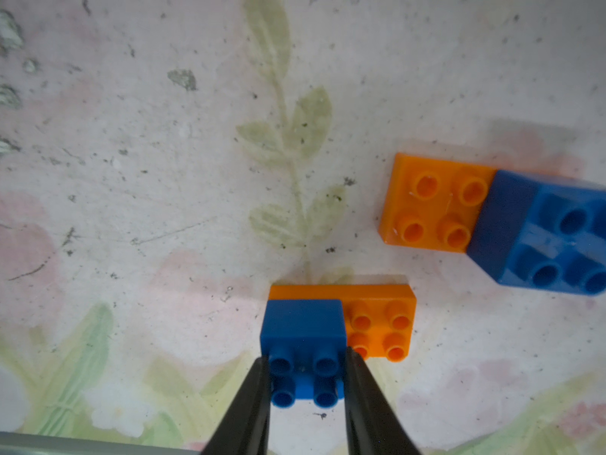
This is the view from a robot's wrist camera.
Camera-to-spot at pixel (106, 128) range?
The distance between the lens and the spot at pixel (106, 128) is 3.7 inches.

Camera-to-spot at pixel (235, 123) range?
The distance between the lens and the spot at pixel (235, 123) is 3.6 inches.

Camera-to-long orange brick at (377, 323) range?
The distance between the lens and the long orange brick at (377, 323) is 4.4 inches.

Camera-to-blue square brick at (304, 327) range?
The distance between the lens and the blue square brick at (304, 327) is 3.7 inches.

